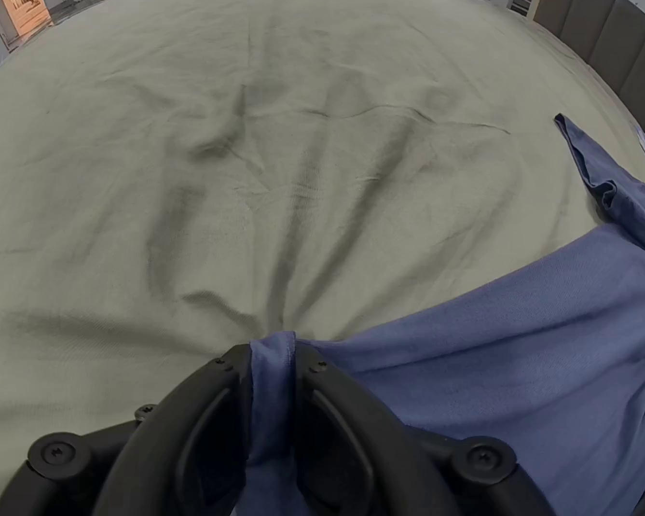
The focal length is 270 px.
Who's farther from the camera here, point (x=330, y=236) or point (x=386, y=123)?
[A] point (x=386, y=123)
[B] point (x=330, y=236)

[A] point (x=386, y=123)

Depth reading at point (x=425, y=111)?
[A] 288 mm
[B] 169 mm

[B] 169 mm

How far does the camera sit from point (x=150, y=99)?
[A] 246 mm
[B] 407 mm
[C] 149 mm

[C] 149 mm

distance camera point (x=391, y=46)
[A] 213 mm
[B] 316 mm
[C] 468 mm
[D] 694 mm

[A] 213 mm

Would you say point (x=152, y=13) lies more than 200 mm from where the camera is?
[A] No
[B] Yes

[B] Yes

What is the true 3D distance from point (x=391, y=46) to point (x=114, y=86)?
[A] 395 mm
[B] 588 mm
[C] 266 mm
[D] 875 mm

[C] 266 mm

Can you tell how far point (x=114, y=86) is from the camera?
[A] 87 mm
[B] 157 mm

[B] 157 mm

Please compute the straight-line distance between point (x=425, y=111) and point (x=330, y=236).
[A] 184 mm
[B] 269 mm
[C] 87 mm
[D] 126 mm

[D] 126 mm

